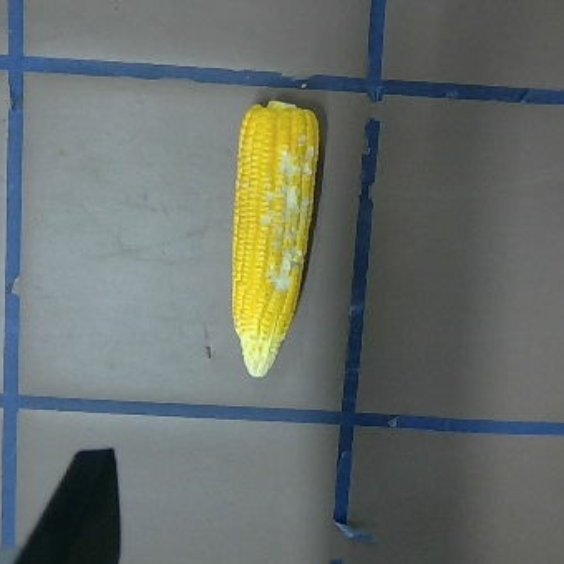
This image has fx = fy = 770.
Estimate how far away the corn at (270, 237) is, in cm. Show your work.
Actual span ≈ 18.2 cm
Endpoints: (259, 375), (281, 103)
Span in the image = √((281 − 259)² + (375 − 103)²) = 273 px
Distance = focal length × actual span ÷ span in the image = 770 × 18.2 ÷ 273 = 51.3 cm
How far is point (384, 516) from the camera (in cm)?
56.8
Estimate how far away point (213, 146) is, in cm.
52.2
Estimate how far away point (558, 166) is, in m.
0.529
